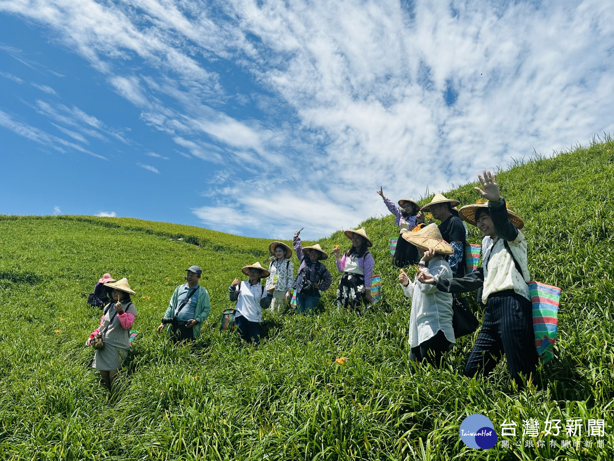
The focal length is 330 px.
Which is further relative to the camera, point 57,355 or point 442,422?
point 57,355

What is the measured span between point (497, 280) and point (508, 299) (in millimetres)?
181

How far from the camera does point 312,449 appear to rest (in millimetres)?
2891

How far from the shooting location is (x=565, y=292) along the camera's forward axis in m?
4.63

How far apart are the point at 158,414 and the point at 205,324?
2.98 m

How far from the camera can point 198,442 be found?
10.5 ft

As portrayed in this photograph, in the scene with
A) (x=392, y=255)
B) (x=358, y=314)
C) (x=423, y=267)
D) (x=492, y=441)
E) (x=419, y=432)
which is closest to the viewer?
(x=492, y=441)

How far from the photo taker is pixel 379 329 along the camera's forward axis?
517cm

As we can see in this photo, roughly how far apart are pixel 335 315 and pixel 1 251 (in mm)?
16932

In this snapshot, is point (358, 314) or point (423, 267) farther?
point (358, 314)

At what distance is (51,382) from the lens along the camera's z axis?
481 cm

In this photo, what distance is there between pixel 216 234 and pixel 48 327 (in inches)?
775

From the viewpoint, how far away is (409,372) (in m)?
3.58

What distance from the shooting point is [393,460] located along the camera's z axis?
8.71 ft

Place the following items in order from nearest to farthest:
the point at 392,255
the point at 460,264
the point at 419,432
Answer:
the point at 419,432 < the point at 460,264 < the point at 392,255

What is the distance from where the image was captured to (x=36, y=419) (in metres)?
3.94

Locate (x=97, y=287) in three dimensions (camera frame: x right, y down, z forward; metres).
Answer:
(-3.69, 1.01, 5.84)

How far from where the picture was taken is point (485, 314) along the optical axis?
120 inches

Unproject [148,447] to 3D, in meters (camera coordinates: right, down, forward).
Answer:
(-1.57, 2.15, 3.28)

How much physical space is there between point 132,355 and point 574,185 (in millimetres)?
10335

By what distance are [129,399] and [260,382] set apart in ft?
6.09

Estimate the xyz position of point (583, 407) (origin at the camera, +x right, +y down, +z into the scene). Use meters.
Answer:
(2.00, 1.28, 2.39)

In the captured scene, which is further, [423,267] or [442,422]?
[423,267]
